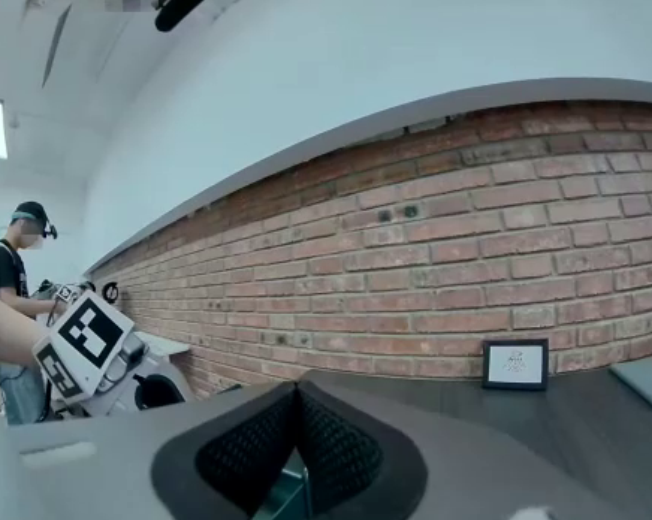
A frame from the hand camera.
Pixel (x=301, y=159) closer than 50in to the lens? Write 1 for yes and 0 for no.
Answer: 1
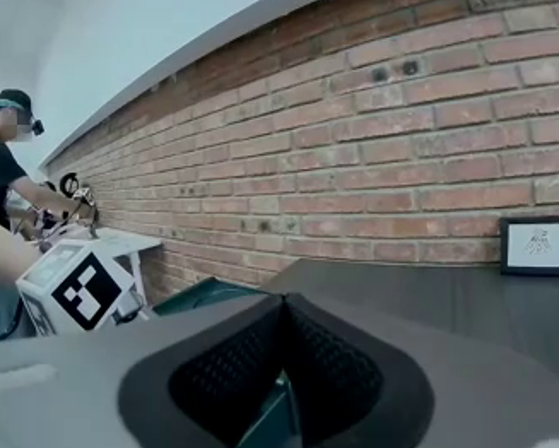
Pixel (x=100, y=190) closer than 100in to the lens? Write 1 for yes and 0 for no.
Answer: 1
